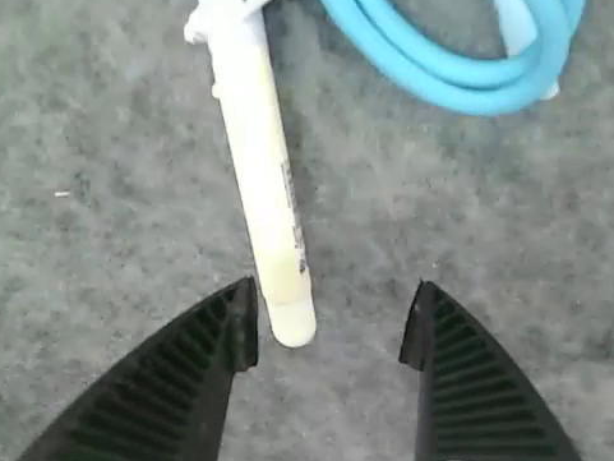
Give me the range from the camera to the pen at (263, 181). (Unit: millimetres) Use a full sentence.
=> Looking through the camera, the pen at (263, 181) is about 128 millimetres away.
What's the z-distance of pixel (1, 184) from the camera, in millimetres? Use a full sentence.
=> Relative to the camera, pixel (1, 184) sits at a depth of 135 millimetres.
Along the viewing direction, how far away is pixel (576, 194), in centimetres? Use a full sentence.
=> In camera coordinates, pixel (576, 194) has a depth of 15 centimetres.
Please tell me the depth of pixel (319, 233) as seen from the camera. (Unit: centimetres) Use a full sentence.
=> Relative to the camera, pixel (319, 233) sits at a depth of 14 centimetres.
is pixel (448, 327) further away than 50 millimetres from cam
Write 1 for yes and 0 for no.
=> 1
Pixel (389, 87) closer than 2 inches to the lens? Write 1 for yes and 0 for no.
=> 0
